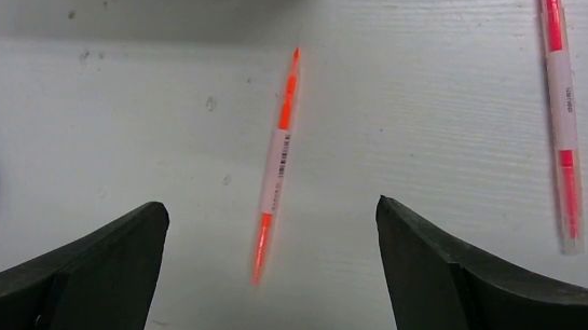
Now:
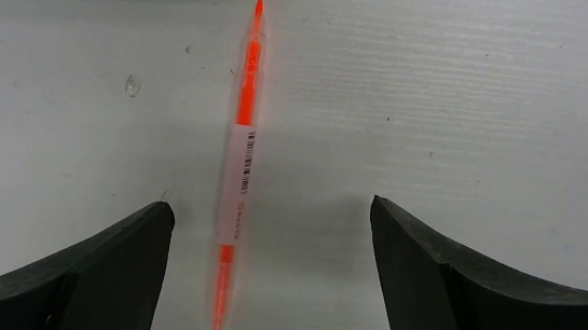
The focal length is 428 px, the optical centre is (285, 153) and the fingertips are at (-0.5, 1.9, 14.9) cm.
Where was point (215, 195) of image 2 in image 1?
[261, 178]
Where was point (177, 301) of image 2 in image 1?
[228, 254]
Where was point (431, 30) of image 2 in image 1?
[409, 70]
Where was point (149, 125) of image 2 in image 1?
[220, 129]
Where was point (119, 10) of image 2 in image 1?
[205, 55]
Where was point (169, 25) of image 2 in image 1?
[238, 65]
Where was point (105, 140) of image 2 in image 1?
[190, 139]
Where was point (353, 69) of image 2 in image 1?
[357, 95]
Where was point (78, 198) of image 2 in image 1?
[168, 179]
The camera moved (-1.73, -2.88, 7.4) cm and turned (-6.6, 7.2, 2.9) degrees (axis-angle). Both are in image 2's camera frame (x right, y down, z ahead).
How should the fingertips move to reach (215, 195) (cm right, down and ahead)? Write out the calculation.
Same point in image 1: (261, 178)
Lens distortion: small
Corrected for the turn = (261, 178) rotated by (6.6, -7.2, -2.9) degrees = (206, 131)
Disparity in y = 131 - 195 = -64 px
Pixels from centre = 131 - 153 = -22 px
Depth = (focal length * move down - pixels from centre * move ahead) / disparity = (428 * (-2.88) - (-22) * 7.4) / (-64) = (-1232.64 - (-162.8)) / (-64) = -1069.84 / (-64) = 16.7 cm
Right of the camera = (x - centre x) * depth / focal length = (215 - 285) * 16.7 / 428 = -2.7 cm
Down from the camera = (y - centre y) * depth / focal length = (195 - 153) * 16.7 / 428 = 1.6 cm
From the fingertips = (right, down, depth) - fingertips = (-2.7, 1.6, 16.7) - (-0.5, 1.9, 14.9) = (-2.2, -0.3, 1.8) cm
Would closing now pinch that exact spot? maybe
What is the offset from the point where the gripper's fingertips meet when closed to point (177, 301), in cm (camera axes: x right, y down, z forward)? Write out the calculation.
Same point in image 1: (228, 254)
Lens distortion: small
Corrected for the turn = (228, 254) rotated by (6.6, -7.2, -2.9) degrees = (178, 209)
Disparity in y = 209 - 301 = -92 px
Pixels from centre = 209 - 153 = 56 px
Depth = (focal length * move down - pixels from centre * move ahead) / disparity = (428 * (-2.88) - 56 * 7.4) / (-92) = (-1232.64 - 414.4) / (-92) = -1647.04 / (-92) = 17.9 cm
Right of the camera = (x - centre x) * depth / focal length = (177 - 285) * 17.9 / 428 = -4.5 cm
Down from the camera = (y - centre y) * depth / focal length = (301 - 153) * 17.9 / 428 = 6.2 cm
From the fingertips = (right, down, depth) - fingertips = (-4.5, 6.2, 17.9) - (-0.5, 1.9, 14.9) = (-4.0, 4.3, 3.0) cm
Would closing now pinch that exact spot? no
